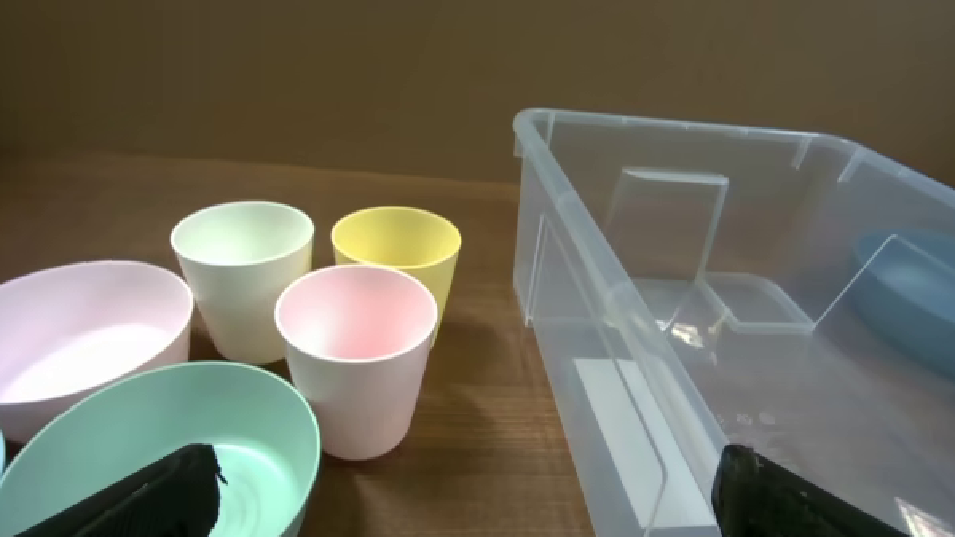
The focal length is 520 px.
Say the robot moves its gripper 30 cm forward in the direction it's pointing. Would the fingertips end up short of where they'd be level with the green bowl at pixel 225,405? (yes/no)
No

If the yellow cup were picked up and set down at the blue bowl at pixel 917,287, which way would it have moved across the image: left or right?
right

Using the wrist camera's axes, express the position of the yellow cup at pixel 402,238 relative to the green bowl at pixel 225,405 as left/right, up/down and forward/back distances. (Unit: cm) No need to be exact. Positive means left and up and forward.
-8, 9, 8

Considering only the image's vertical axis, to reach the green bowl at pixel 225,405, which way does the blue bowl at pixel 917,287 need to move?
down

